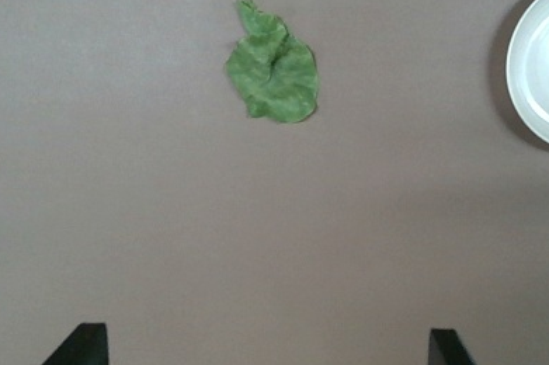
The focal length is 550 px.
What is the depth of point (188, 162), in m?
0.64
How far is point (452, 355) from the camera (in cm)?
13.2
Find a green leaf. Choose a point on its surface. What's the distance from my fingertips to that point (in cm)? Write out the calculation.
Where the fingertips would meet: pixel (269, 355), depth ≈ 16.4 cm
Green leaf: pixel (273, 72), depth ≈ 61.4 cm
Ahead = object depth − fingertip depth = 61.4 − 16.4 = 45.0 cm
Right of the fingertips ≈ -2.4 cm
Down from the fingertips ≈ -14.9 cm
Straight-line distance = √(ahead² + right² + down²) = √(45.0² + (-2.4)² + (-14.9)²) = 47.5 cm
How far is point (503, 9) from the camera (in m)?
0.61
